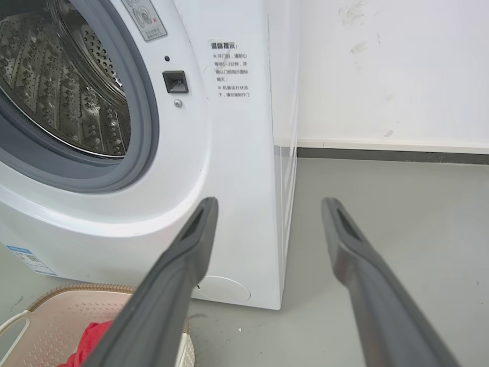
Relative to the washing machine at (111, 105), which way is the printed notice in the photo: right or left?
right

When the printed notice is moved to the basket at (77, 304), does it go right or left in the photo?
left

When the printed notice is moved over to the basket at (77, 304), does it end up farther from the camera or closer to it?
farther

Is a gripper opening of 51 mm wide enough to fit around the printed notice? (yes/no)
yes

